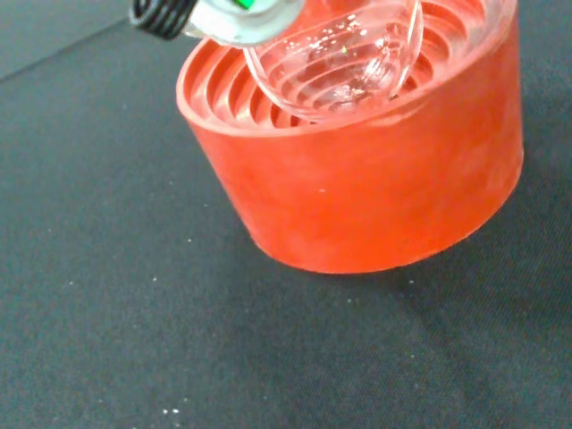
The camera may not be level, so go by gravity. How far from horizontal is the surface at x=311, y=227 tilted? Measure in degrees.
88
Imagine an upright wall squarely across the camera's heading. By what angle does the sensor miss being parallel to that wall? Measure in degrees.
41
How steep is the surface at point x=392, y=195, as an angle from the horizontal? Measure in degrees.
88
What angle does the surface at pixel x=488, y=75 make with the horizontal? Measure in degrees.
89
